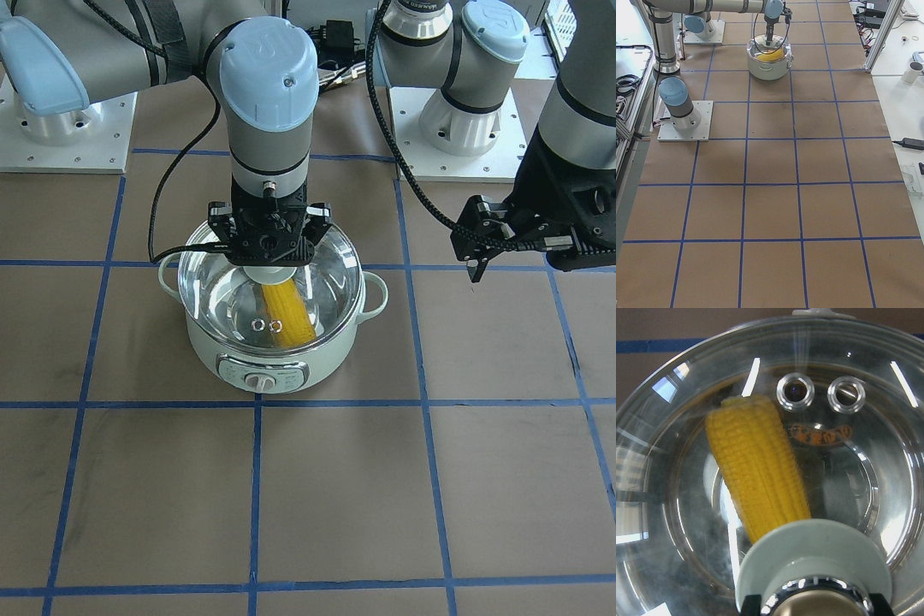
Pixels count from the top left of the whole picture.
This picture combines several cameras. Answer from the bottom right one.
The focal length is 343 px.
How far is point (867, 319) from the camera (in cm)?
28.0
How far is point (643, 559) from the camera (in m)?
0.22
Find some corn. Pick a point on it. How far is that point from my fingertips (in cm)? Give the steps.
Where the fingertips would meet: at (813, 612), depth ≈ 16.0 cm
Corn: at (756, 479), depth ≈ 21.9 cm
Forward = object depth - fingertip depth = 21.9 - 16.0 = 5.9 cm
Right of the fingertips ≈ -3.2 cm
Down from the fingertips ≈ -6.3 cm
Straight-line distance = sqrt(forward^2 + right^2 + down^2) = sqrt(5.9^2 + (-3.2)^2 + (-6.3)^2) = 9.2 cm
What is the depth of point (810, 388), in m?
0.20
